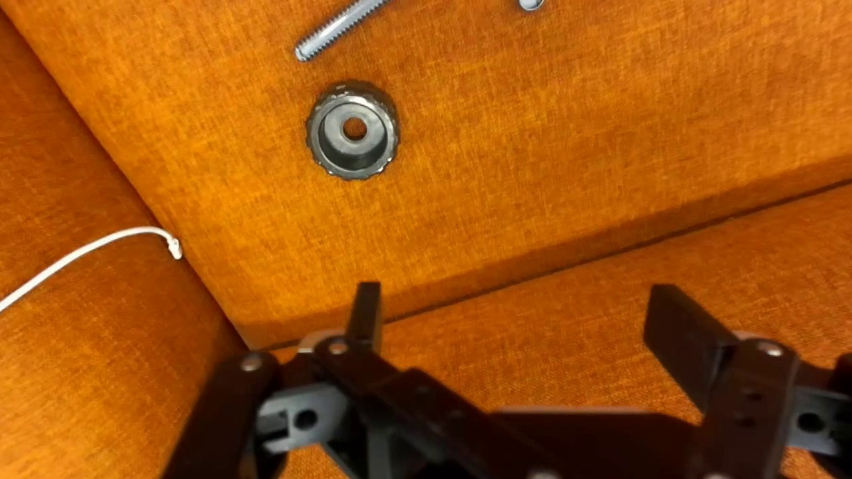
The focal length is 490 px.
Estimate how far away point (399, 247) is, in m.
0.384
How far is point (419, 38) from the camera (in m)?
0.312
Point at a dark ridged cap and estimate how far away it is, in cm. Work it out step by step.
Pixel: (351, 152)
Edges: (352, 80), (352, 179)
Span in the image = 179 - 80 = 99 px
True span ~ 6.4 cm
Depth = focal length * true span / span in the image = 490 * 6.4 / 99 = 31.7 cm
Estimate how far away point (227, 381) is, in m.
0.101
